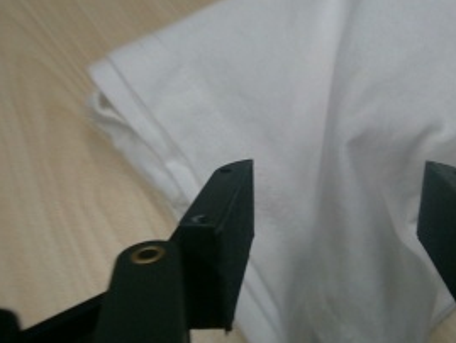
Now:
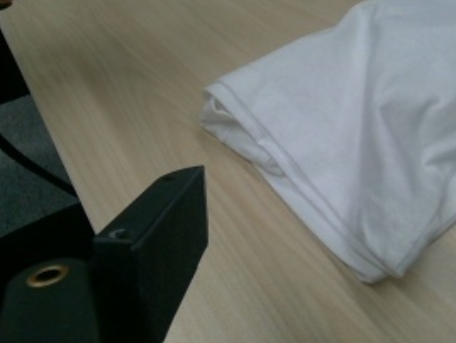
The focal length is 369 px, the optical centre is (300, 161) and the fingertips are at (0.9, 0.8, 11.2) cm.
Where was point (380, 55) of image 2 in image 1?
[360, 35]
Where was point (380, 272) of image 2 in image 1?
out of view
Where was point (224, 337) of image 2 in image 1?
out of view
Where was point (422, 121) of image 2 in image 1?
[415, 157]
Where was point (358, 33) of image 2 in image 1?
out of view
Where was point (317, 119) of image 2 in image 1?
[256, 135]
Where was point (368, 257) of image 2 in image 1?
out of view
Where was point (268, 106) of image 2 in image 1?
[182, 108]
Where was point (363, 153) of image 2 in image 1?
[322, 196]
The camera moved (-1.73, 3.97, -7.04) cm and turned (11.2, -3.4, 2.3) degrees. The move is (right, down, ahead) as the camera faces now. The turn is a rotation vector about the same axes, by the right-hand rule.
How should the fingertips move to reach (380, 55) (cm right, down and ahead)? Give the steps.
Match in image 1: (360, 35)
Lens distortion: small
Corrected for the turn = (360, 35) rotated by (-11.2, 3.4, -2.3) degrees = (376, 108)
Shift in y = 108 - 55 = 53 px
Pixels from centre = 108 - 161 = -53 px
Depth = (focal length · move down - pixels from centre · move ahead) / shift = (369 · 3.97 - (-53) · (-7.04)) / 53 = (1464.93 - 373.12) / 53 = 1091.81 / 53 = 20.6 cm
Right of the camera = (x - centre x) · depth / focal length = (380 - 300) · 20.6 / 369 = 4.5 cm
Down from the camera = (y - centre y) · depth / focal length = (55 - 161) · 20.6 / 369 = -5.9 cm
Offset = (right, down, depth) - fingertips = (4.5, -5.9, 20.6) - (0.9, 0.8, 11.2) = (3.6, -6.7, 9.4) cm
Between the fingers? no
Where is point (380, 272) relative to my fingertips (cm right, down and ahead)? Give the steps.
Match in image 1: out of view, so can't triangulate
Estimated depth ≈ 15.4 cm
Right of the camera = (x - centre x) · depth / focal length = (380 - 300) · 15.4 / 369 = 3.3 cm
Down from the camera = (y - centre y) · depth / focal length = (272 - 161) · 15.4 / 369 = 4.6 cm
Offset = (right, down, depth) - fingertips = (3.3, 4.6, 15.4) - (0.9, 0.8, 11.2) = (2.4, 3.8, 4.2) cm
Between the fingers? no
